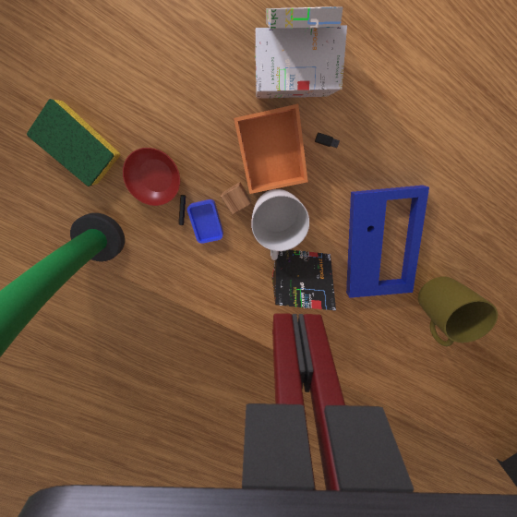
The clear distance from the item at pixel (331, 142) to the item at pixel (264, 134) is 1.0in.
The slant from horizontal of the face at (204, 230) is 1 degree.
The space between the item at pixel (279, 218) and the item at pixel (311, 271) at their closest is 0.7in.
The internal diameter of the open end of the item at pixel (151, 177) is 3.5in.
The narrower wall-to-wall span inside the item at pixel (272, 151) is 3.4in.
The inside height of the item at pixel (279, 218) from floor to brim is 3.1in.
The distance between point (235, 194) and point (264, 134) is 4.2in.
